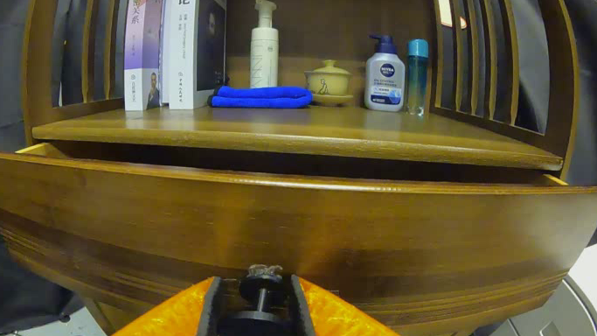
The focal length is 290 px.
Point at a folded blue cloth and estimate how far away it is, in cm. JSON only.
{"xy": [261, 97], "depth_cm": 37.3}
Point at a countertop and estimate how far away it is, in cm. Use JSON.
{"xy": [299, 136], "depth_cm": 19.4}
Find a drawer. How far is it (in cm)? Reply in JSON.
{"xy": [290, 227], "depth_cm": 12.5}
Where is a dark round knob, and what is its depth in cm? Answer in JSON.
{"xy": [257, 319], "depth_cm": 10.2}
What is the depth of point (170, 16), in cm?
31.1
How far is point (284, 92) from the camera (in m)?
0.371
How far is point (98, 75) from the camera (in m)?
0.348
